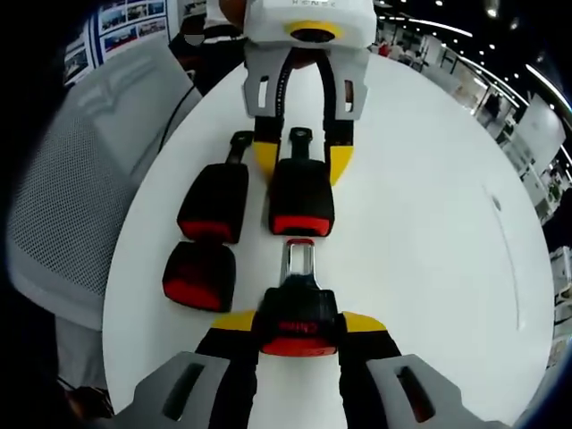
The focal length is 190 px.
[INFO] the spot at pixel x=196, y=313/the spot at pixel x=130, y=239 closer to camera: spot at pixel x=196, y=313
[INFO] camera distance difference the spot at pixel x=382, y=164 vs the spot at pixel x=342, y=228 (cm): 4.9
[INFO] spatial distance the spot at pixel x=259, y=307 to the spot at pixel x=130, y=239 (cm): 16.1
